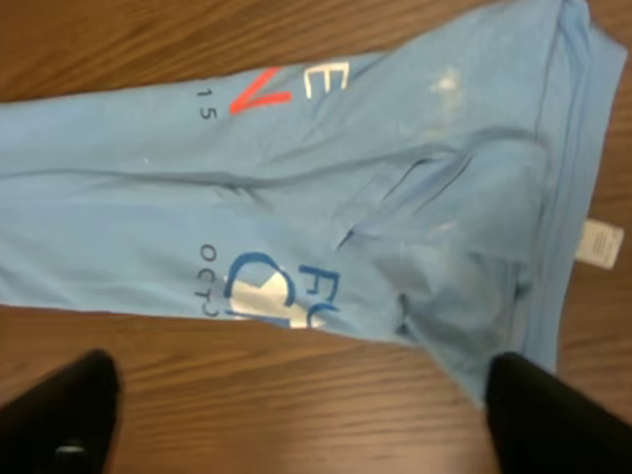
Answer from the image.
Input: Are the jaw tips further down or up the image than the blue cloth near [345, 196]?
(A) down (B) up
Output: A
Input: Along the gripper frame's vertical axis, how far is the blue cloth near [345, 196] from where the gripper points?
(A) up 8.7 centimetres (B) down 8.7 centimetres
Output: B
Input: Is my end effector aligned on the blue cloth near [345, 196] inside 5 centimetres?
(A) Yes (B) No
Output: B
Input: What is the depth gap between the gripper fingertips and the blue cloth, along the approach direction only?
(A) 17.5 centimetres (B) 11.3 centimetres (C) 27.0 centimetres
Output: C
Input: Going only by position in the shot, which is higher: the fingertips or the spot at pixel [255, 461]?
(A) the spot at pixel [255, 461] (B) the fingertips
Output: B
